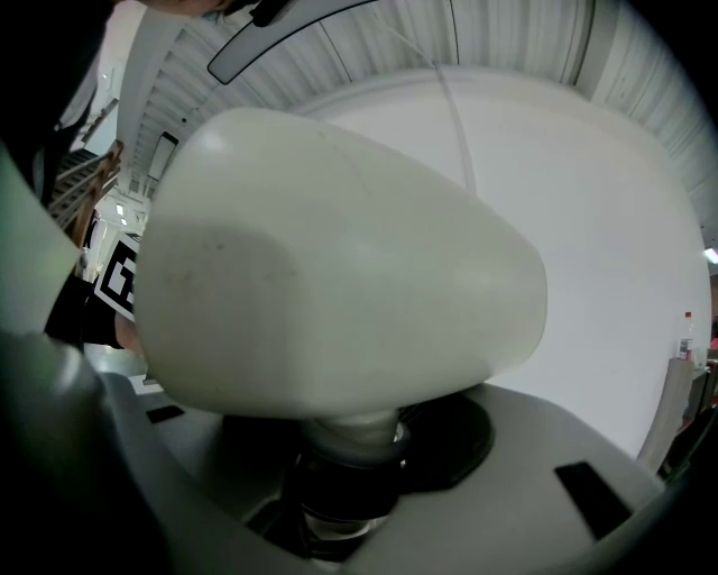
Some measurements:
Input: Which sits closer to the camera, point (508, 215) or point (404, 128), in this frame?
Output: point (508, 215)
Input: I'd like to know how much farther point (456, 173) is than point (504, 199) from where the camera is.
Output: 2.3 inches
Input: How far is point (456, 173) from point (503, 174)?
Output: 5.7 inches
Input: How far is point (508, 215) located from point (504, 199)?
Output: 2.0 inches
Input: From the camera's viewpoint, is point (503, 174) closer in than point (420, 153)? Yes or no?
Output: yes
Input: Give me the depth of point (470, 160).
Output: 15.6 inches
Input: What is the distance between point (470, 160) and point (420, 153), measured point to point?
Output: 6.4 inches
